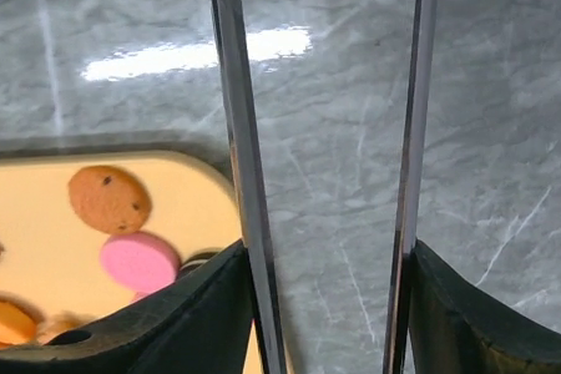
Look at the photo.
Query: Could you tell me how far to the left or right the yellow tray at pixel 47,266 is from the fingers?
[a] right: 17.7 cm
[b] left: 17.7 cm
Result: b
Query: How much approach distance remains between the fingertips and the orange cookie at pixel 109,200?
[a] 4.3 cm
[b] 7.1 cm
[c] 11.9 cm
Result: b
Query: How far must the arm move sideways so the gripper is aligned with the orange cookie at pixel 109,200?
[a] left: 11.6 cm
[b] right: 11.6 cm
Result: a
